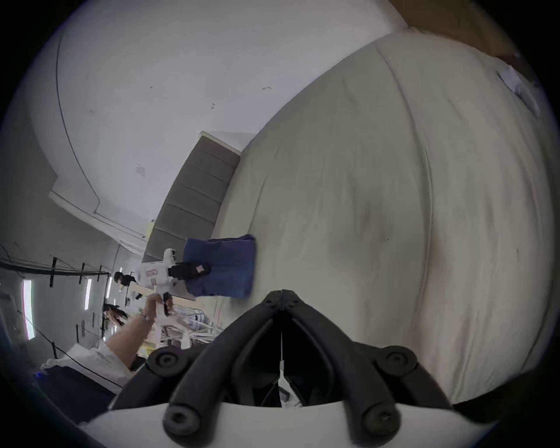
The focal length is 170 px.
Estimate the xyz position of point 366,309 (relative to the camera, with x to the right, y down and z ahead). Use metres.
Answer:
(0.117, 0.115, 0.184)

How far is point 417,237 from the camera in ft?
0.539

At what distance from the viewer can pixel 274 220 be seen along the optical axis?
0.446 metres

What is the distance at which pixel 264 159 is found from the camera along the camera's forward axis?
704 mm

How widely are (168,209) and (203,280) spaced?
24.52 inches

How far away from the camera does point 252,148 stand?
1.011m

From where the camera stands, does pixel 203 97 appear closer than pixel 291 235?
No

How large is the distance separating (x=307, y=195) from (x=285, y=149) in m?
0.285

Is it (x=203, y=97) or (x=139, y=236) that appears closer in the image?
(x=203, y=97)

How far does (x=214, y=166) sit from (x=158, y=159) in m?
0.969

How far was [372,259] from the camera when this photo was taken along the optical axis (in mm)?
207

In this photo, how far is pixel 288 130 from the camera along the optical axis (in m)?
0.634

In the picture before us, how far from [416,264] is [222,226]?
33.04 inches

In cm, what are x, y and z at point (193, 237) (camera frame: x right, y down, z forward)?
(-51.8, 7.8, 91.1)

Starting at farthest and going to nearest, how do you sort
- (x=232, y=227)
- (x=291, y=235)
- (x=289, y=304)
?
(x=232, y=227), (x=291, y=235), (x=289, y=304)

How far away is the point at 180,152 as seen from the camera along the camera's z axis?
1320mm

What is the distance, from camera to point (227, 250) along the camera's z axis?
0.474m

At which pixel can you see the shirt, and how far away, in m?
(225, 266), 0.471 m
